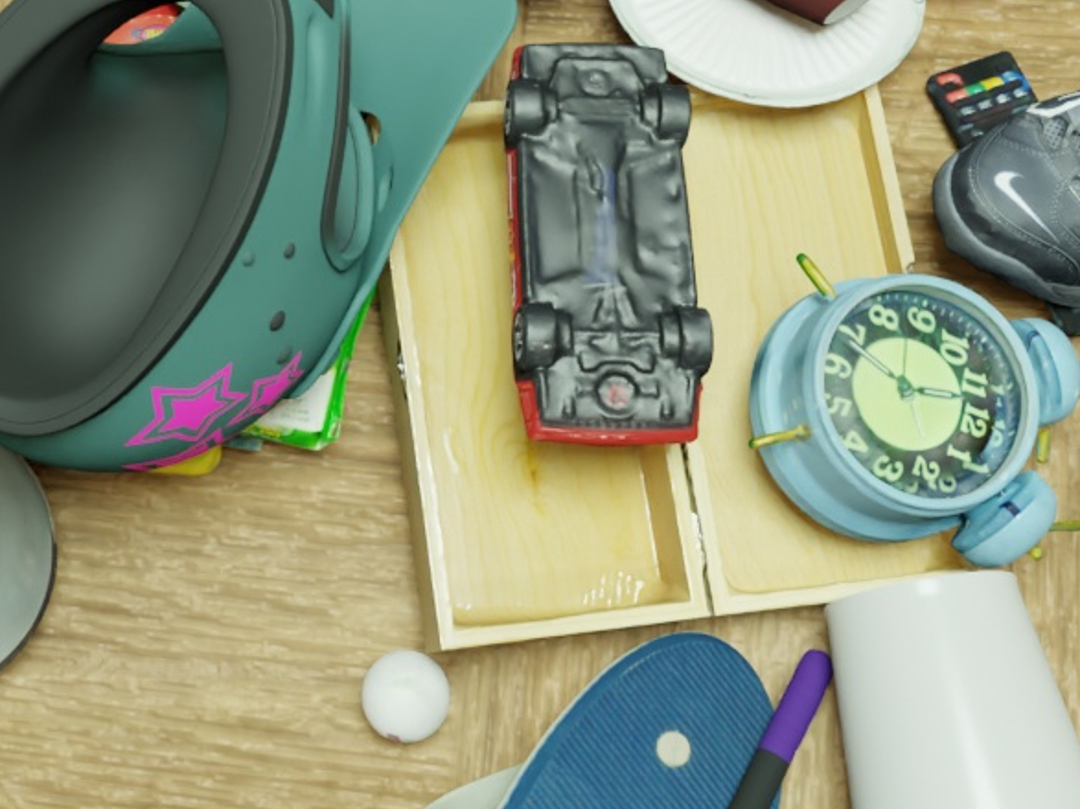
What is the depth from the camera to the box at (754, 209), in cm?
78.0
